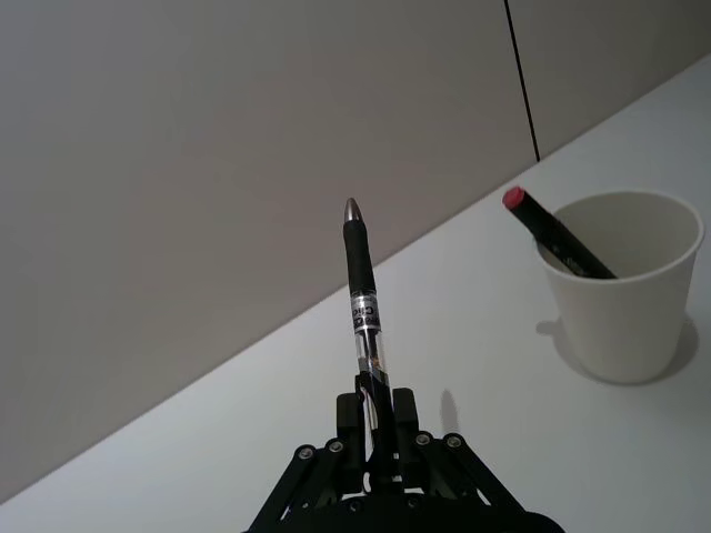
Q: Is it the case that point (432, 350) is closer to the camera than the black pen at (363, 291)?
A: no
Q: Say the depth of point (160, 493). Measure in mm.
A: Somewhere near 372 millimetres.
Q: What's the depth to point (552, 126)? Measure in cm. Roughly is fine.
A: It's 53 centimetres away.
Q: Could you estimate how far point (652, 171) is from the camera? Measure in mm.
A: I'd say 453 millimetres.
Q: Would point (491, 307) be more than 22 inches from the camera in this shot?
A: no
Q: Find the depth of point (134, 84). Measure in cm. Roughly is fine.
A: Roughly 36 centimetres from the viewpoint.
